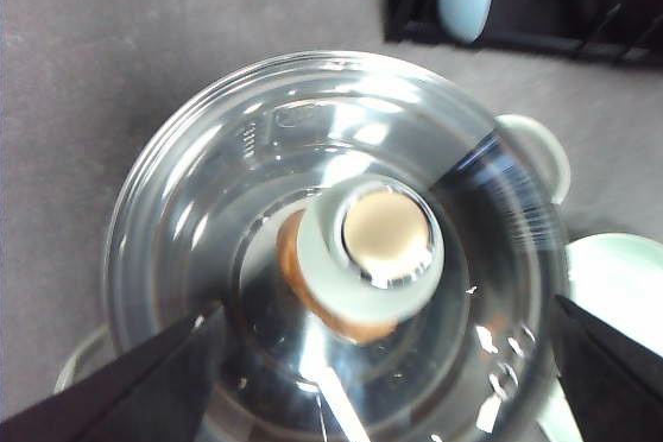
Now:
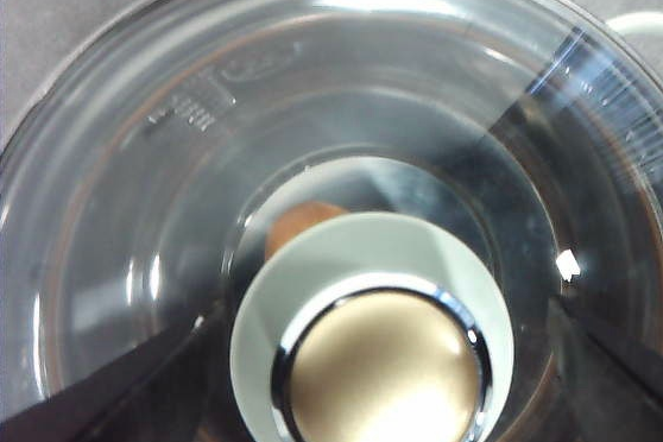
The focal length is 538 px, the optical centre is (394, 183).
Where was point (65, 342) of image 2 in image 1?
[158, 259]
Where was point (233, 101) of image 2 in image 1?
[275, 136]
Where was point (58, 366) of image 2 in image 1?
[153, 271]
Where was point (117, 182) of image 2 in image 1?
[206, 167]
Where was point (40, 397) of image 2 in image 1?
[144, 284]
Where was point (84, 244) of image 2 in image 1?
[180, 201]
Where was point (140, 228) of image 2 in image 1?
[202, 206]
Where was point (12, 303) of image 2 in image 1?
[141, 221]
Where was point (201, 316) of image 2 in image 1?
on the gripper
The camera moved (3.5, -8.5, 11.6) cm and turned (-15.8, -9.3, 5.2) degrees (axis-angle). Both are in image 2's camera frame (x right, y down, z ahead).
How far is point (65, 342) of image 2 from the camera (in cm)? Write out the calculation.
Match in image 1: (158, 259)
Lens distortion: small
With the camera's turn undone = (158, 259) rotated by (15.8, 9.3, -5.2) degrees = (258, 126)
Parallax in y = 126 - 342 = -216 px
Pixels from centre = 126 - 183 = -57 px
Depth = (focal length * move down - pixels from centre * move ahead) / parallax = (538 * (-8.5) - (-57) * 11.6) / (-216) = (-4573 - (-661.2)) / (-216) = -3911.8 / (-216) = 18.1 cm
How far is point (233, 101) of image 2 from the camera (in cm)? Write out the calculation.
Match in image 1: (275, 136)
Lens distortion: small
With the camera's turn undone = (275, 136) rotated by (15.8, 9.3, -5.2) degrees = (349, -11)
Parallax in x = 349 - 233 = 116 px
Pixels from centre = 349 - 394 = -45 px
Depth = (focal length * move right - pixels from centre * move ahead) / parallax = (538 * 3.5 - (-45) * 11.6) / 116 = (1883 - (-522)) / 116 = 2405 / 116 = 20.7 cm
